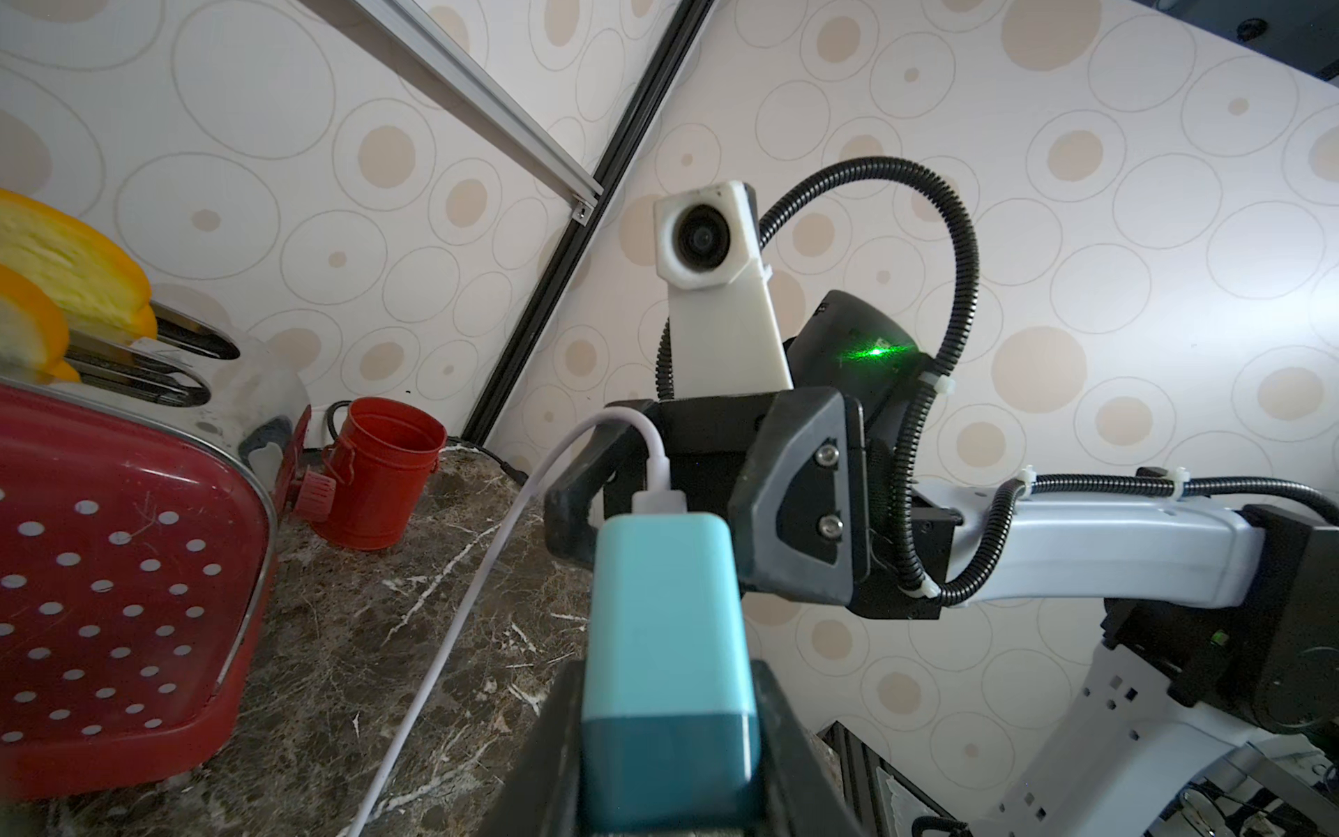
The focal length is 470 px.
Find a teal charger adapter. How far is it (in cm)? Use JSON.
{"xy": [666, 616], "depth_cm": 7.7}
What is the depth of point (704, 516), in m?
0.090
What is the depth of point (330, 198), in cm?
44.9
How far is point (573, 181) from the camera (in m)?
0.657
